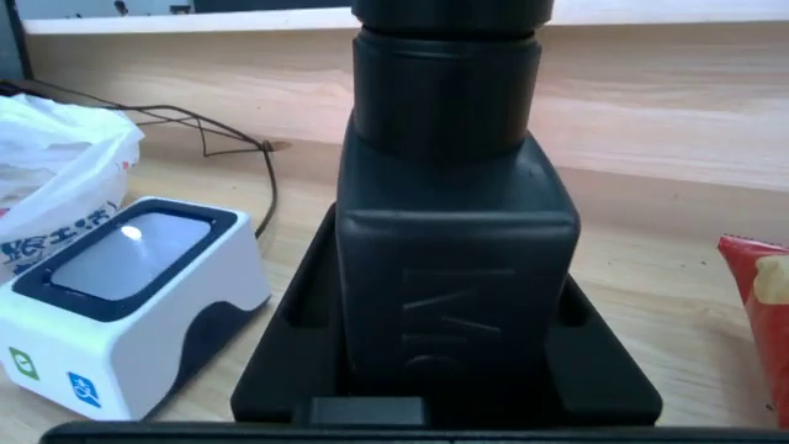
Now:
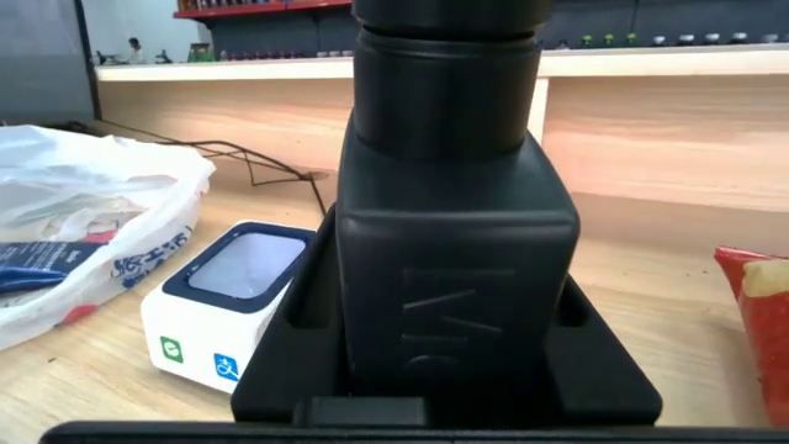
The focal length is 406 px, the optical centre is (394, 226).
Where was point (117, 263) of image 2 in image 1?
[6, 246]
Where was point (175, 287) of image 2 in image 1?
[28, 286]
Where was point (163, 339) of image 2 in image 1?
[12, 351]
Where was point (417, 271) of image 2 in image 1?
on the gripper
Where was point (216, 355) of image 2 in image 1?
[70, 374]
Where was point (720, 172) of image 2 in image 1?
[726, 145]
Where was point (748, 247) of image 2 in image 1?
[755, 233]
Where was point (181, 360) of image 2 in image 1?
[37, 377]
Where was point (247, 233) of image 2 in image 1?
[146, 213]
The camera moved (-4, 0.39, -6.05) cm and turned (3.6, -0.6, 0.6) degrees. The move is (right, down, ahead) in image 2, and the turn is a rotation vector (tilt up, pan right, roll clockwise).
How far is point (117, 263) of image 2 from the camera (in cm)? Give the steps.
Match in image 1: (6, 246)
Lens distortion: small
With the camera's turn undone = (6, 246) rotated by (-3.6, 0.6, -0.6) degrees = (12, 275)
Parallax in x = 12 - 117 = -105 px
Pixels from centre = 12 - 394 = -382 px
Depth = (focal length * move right - pixels from centre * move ahead) / parallax = (406 * (-4) - (-382) * (-6.05)) / (-105) = (-1624 - 2311.1) / (-105) = -3935.1 / (-105) = 37.5 cm
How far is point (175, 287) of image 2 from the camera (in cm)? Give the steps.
Match in image 1: (28, 286)
Lens distortion: small
With the camera's turn undone = (28, 286) rotated by (-3.6, 0.6, -0.6) degrees = (32, 315)
Parallax in x = 32 - 175 = -143 px
Pixels from centre = 32 - 394 = -362 px
Depth = (focal length * move right - pixels from centre * move ahead) / parallax = (406 * (-4) - (-362) * (-6.05)) / (-143) = (-1624 - 2190.1) / (-143) = -3814.1 / (-143) = 26.7 cm
